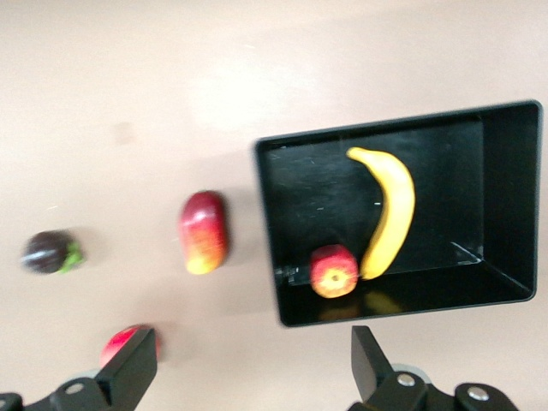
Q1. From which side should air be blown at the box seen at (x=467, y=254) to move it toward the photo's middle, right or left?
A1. Right.

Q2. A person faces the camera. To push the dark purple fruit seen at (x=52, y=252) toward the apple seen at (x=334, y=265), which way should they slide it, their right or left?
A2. Left.

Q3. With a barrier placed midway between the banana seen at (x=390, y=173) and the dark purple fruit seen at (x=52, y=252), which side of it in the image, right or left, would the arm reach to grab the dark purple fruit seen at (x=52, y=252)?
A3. Left.

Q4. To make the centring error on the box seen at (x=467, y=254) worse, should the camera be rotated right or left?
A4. Left.

